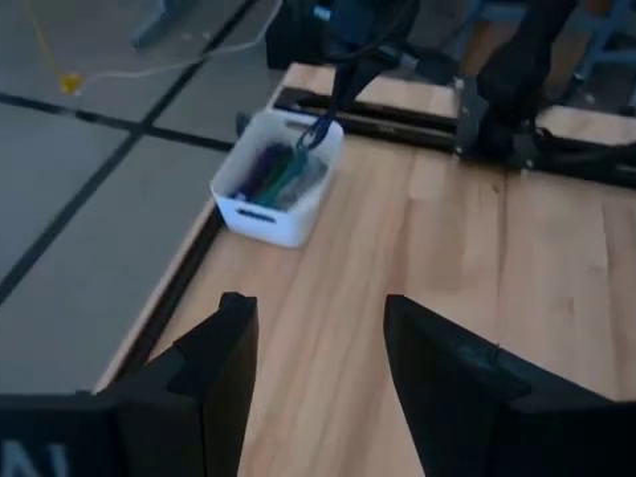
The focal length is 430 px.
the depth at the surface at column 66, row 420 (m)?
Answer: 0.034 m
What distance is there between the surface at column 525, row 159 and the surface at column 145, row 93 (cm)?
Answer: 213.3 cm
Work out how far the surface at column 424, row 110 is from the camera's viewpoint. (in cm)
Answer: 78.9 cm
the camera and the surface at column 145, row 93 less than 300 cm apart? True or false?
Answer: True
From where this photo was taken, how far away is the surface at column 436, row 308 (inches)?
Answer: 21.9 in
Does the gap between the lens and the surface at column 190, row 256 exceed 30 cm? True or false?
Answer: True
